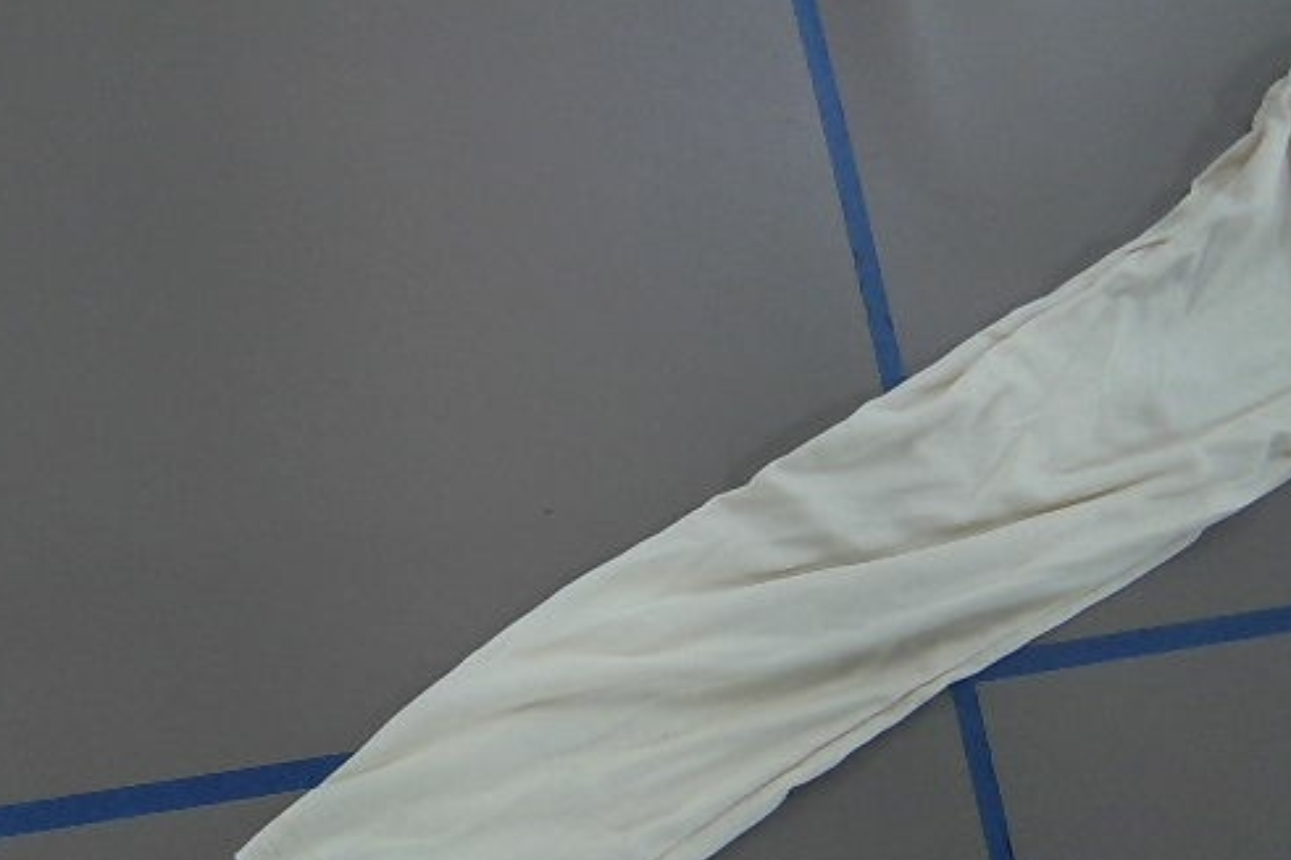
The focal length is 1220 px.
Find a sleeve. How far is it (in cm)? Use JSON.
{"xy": [645, 716], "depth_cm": 42.8}
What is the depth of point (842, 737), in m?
0.44
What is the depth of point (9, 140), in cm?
44.7
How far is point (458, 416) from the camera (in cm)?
44.6
